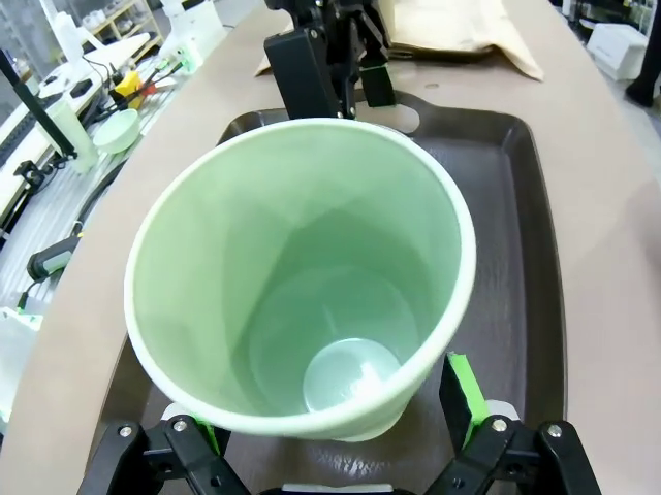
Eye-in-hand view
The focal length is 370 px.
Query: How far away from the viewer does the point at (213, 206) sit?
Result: 11.8 centimeters.
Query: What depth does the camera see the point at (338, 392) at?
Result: 17.7 centimeters.
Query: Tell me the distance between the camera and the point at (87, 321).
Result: 28.7 centimeters.
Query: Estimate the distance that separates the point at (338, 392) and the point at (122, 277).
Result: 24.0 centimeters.
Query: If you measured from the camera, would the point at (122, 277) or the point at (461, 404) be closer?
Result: The point at (461, 404).
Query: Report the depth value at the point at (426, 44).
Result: 40.4 centimeters.
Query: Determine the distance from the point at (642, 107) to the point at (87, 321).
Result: 260.6 centimeters.
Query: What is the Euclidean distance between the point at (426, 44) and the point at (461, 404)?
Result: 43.5 centimeters.
